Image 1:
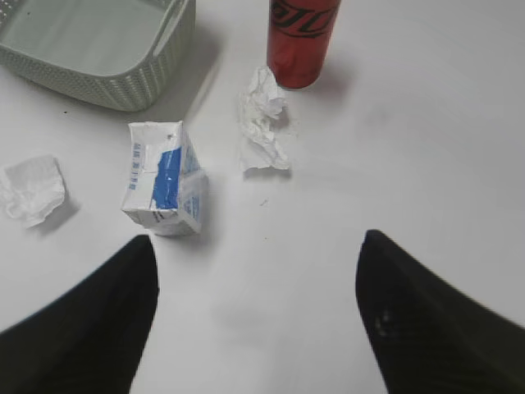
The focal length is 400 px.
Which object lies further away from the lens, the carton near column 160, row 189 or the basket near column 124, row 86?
The basket
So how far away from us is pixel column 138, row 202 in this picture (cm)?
26.4 cm
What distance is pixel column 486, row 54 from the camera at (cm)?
42.3 cm
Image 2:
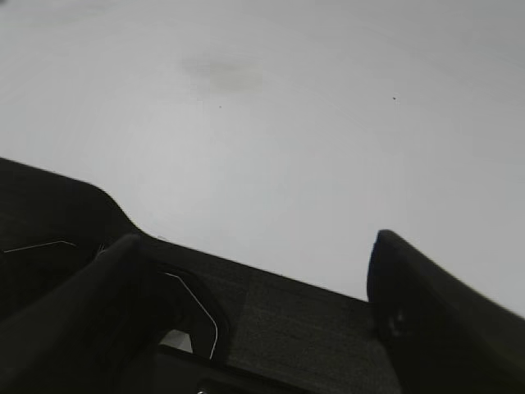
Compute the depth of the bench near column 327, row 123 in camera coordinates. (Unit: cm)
30.9 cm
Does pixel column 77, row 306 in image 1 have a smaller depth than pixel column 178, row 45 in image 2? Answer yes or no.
Yes
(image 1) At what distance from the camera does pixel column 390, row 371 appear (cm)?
10.1 cm
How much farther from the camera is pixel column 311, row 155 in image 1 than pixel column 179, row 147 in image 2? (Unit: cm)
8.2 cm
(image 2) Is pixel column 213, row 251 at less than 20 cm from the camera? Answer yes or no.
No
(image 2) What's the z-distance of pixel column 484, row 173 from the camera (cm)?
30.4 cm
